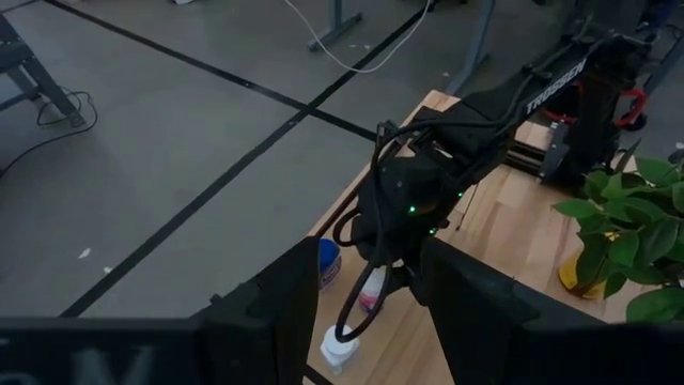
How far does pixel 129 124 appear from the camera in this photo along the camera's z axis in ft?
7.417

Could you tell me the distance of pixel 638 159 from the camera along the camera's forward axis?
0.950ft

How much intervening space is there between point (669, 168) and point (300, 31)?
124.45 inches

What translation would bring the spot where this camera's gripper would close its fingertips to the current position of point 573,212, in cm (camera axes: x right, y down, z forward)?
(19.5, -0.4, 19.8)

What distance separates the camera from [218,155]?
205.7 cm

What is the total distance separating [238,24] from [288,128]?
1609 mm

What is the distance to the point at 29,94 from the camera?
7.669 feet

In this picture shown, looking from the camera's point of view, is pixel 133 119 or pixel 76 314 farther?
pixel 133 119

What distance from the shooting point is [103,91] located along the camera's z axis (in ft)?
8.240

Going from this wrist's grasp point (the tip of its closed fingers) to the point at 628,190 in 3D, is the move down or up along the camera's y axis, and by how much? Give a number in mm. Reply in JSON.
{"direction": "up", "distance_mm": 23}

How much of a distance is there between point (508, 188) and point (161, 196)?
174.1cm

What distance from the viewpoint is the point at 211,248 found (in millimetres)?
1649

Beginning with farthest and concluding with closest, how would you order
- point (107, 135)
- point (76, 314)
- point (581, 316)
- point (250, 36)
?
point (250, 36), point (107, 135), point (76, 314), point (581, 316)

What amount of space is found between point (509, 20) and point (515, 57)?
0.631m

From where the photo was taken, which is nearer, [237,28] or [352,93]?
[352,93]

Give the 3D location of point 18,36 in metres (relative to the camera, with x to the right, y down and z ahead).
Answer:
(-1.850, -0.902, 1.952)

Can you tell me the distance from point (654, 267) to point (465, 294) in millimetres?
303

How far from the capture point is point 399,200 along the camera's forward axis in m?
0.339

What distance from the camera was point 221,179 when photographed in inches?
76.18

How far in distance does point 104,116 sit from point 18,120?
1.873 feet

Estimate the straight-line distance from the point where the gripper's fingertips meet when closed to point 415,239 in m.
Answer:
0.312

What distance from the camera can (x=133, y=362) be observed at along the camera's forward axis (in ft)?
0.115

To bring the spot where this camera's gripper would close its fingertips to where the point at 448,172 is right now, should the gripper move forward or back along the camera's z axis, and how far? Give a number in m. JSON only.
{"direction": "forward", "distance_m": 0.253}

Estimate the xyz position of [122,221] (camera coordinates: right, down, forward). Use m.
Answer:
(-1.136, 0.134, 1.757)

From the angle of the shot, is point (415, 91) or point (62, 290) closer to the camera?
point (62, 290)

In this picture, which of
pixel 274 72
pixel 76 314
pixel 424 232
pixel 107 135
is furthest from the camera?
pixel 274 72

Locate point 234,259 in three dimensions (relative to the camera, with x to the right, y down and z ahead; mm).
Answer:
(-511, 296, 1608)
